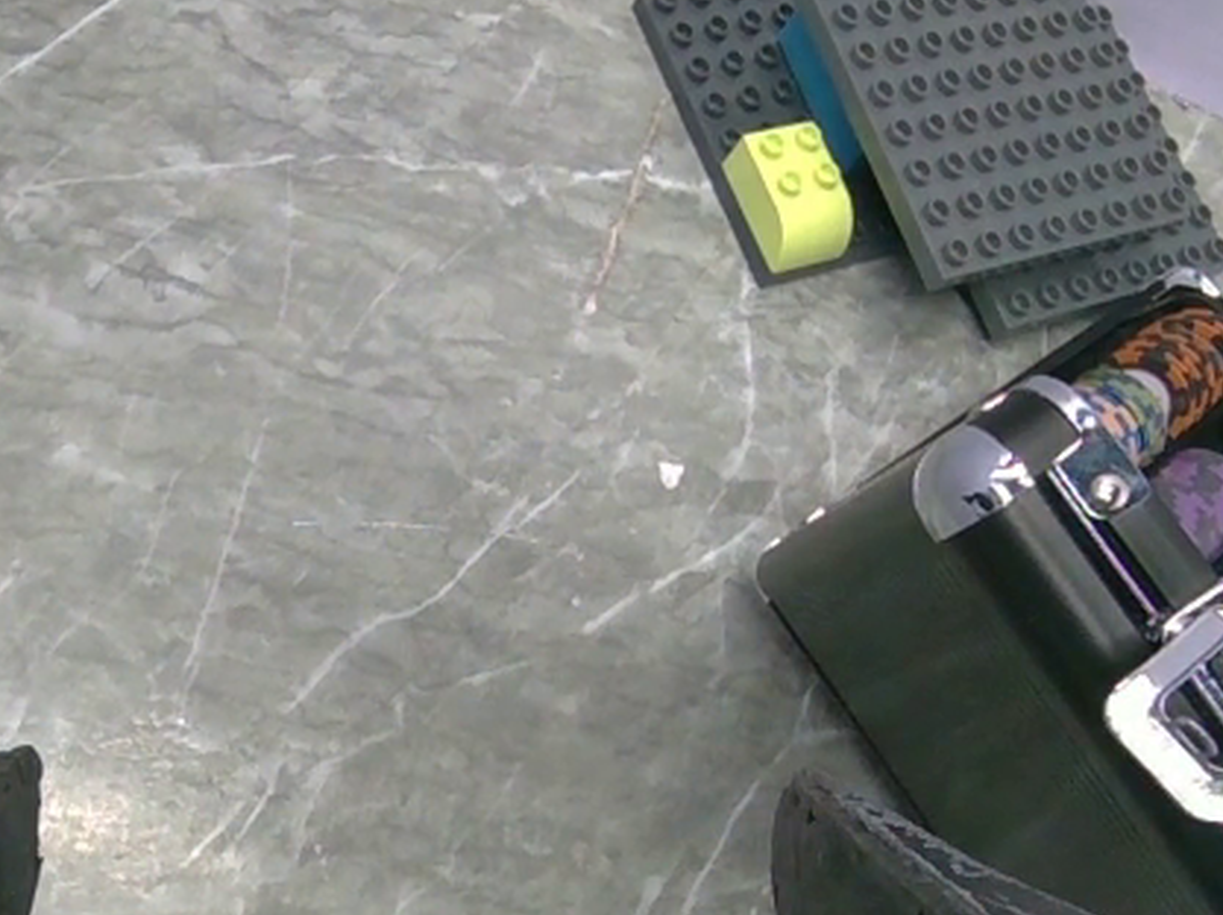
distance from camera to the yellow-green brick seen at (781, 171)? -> About 45.8 cm.
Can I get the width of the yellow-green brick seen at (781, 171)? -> Around 3.7 cm across.
